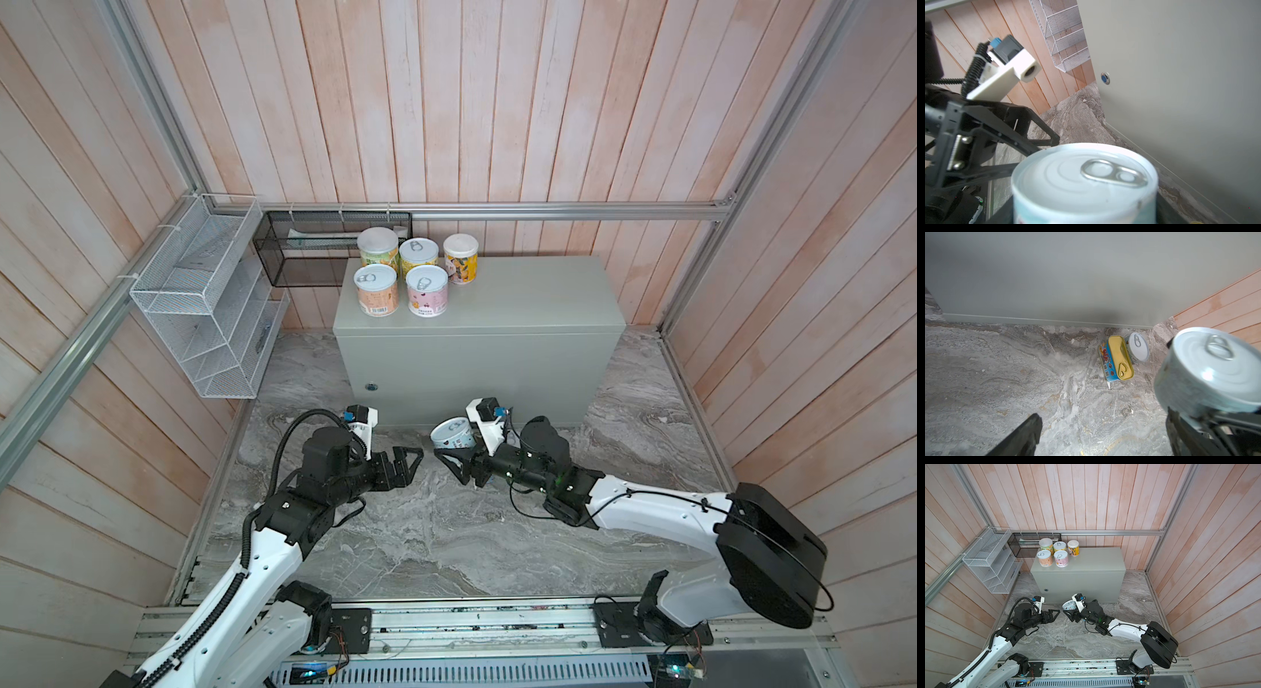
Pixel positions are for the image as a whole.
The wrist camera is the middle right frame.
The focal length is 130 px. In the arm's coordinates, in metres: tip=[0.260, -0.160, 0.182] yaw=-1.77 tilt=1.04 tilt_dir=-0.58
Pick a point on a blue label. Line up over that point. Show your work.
Blue label: pixel (1116, 358)
Spot straight below the gripper: (1047, 417)
Error right in the image ≈ 0.120 m
Error up in the image ≈ 0.110 m
Image right, in the arm's axes = (cos(yaw), sin(yaw)) = (cos(-1.77), sin(-1.77)) = (-0.198, -0.980)
Image up, in the arm's axes = (-sin(yaw), cos(yaw)) = (0.980, -0.198)
Move = error right × image right + error up × image up = 0.120 × (-0.198, -0.980) + 0.110 × (0.980, -0.198) = (0.084, -0.139) m
Goal = tip + move = (0.260, -0.160) + (0.084, -0.139) = (0.344, -0.299) m
Length of the move = √(0.084² + (-0.139)²) = 0.162 m
Lined up before moving (within 0.02 m)? 0.162 ≥ 0.02, so no
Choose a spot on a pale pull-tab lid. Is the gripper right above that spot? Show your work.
Pale pull-tab lid: pixel (1138, 347)
Spot straight below the gripper: (1047, 417)
Error right in the image ≈ 0.184 m
Error up in the image ≈ 0.147 m
Image right, in the arm's axes = (cos(yaw), sin(yaw)) = (cos(-1.77), sin(-1.77)) = (-0.198, -0.980)
Image up, in the arm's axes = (-sin(yaw), cos(yaw)) = (0.980, -0.198)
Move = error right × image right + error up × image up = 0.184 × (-0.198, -0.980) + 0.147 × (0.980, -0.198) = (0.108, -0.209) m
Goal = tip + move = (0.260, -0.160) + (0.108, -0.209) = (0.368, -0.369) m
Length of the move = √(0.108² + (-0.209)²) = 0.235 m
Lined up (within 0.02 m)? 0.235 ≥ 0.02, so no
